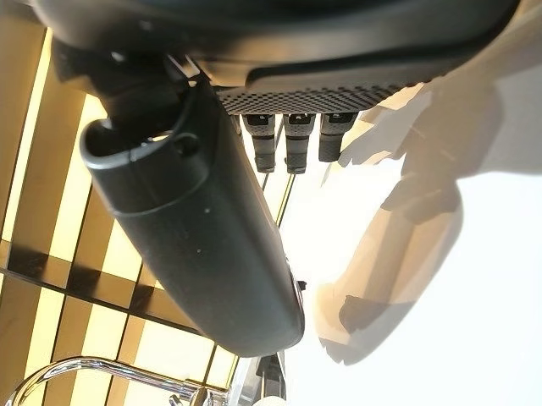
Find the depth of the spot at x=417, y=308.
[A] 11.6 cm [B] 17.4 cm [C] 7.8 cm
[C] 7.8 cm
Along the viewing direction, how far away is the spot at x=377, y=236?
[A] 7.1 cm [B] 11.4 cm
[B] 11.4 cm
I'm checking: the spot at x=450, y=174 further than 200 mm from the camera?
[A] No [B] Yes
[A] No
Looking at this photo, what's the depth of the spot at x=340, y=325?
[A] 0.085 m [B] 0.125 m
[B] 0.125 m
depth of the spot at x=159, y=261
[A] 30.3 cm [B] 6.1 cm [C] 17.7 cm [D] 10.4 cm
[B] 6.1 cm
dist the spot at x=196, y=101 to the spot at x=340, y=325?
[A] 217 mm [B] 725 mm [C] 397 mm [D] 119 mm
[D] 119 mm
